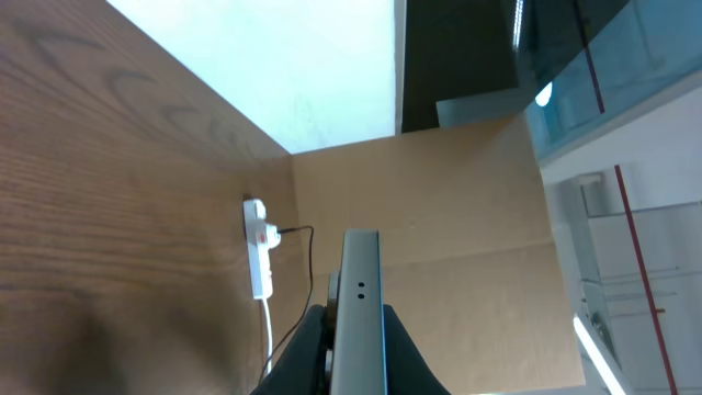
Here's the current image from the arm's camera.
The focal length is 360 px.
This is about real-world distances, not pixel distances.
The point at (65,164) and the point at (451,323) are 99.6 centimeters apart.
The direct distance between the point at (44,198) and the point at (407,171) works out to 93.7 centimeters.
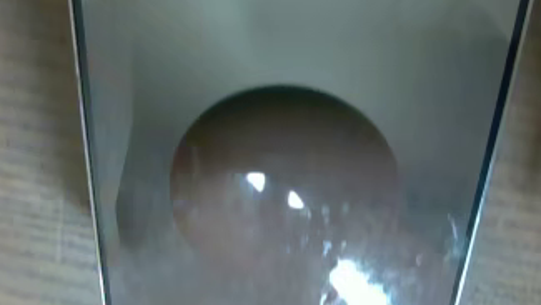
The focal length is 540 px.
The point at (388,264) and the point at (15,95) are 8.2 centimeters apart.
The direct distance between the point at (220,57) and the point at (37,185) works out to 5.3 centimeters.
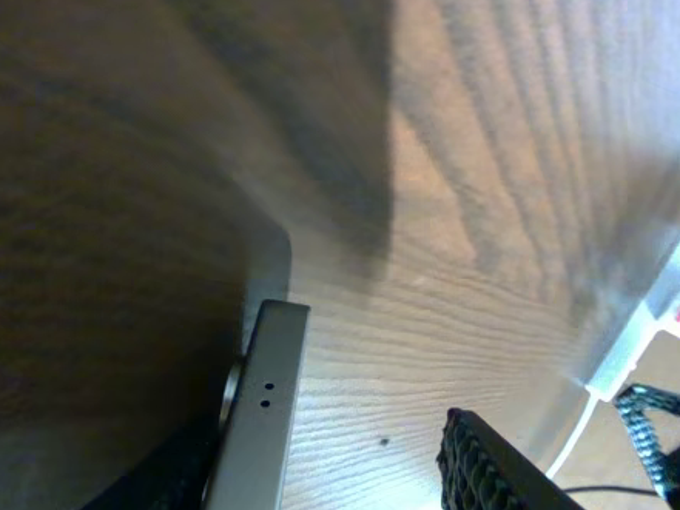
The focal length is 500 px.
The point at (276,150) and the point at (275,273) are 2.3 centimeters apart.
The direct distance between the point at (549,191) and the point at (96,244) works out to 15.4 centimeters.
